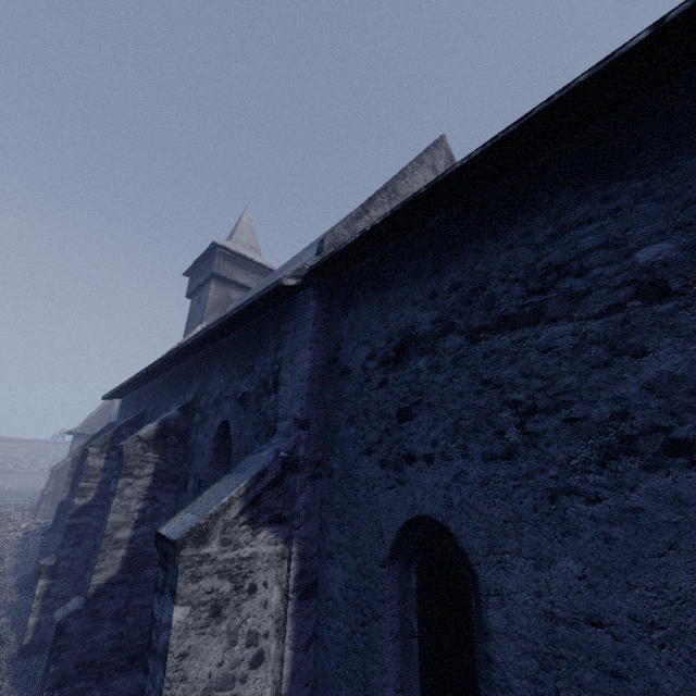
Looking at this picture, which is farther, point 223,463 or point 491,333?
point 223,463

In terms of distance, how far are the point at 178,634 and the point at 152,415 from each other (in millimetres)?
8098

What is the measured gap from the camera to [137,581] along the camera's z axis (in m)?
6.38

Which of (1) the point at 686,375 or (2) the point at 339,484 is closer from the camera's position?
(1) the point at 686,375

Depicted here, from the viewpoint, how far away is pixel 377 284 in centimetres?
447

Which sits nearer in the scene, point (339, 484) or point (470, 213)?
point (470, 213)

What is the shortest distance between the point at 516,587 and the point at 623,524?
34.8 inches

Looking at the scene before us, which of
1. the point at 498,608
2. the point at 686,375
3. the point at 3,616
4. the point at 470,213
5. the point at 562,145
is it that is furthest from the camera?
the point at 3,616

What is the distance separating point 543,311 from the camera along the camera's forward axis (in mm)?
2838

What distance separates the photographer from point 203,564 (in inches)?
133

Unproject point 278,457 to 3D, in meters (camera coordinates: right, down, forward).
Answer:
(-0.82, 1.31, 4.16)

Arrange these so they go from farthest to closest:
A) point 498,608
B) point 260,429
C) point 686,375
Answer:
point 260,429
point 498,608
point 686,375

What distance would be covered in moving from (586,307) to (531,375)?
25.3 inches

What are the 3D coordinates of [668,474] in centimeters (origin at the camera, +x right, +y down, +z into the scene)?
(190, 75, 207)

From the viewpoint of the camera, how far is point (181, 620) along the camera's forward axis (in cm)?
315

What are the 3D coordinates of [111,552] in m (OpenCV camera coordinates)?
(-4.23, 3.67, 6.23)

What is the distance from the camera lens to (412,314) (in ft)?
12.8

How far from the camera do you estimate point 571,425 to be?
8.20ft

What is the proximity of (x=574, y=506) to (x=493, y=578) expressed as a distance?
0.85 metres

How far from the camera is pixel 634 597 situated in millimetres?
2053

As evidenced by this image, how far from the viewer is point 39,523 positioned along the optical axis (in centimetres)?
2388

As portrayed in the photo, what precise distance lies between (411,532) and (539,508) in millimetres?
1403

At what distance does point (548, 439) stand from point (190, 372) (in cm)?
781
